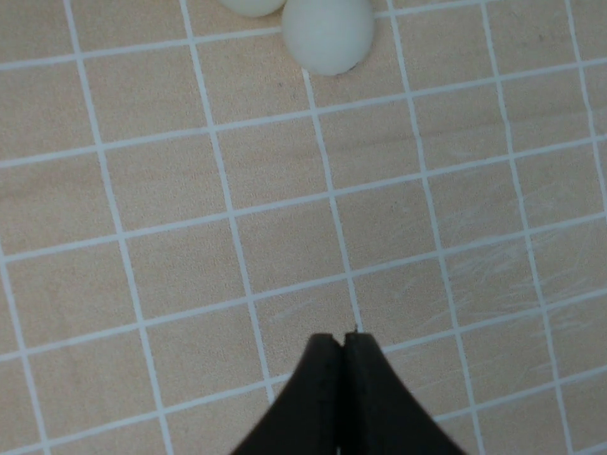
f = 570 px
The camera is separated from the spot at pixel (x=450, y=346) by 275 mm.
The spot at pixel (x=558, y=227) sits 286 mm from the camera.
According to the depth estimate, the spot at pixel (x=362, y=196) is 268 mm from the camera.
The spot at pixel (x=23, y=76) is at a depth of 244 mm.
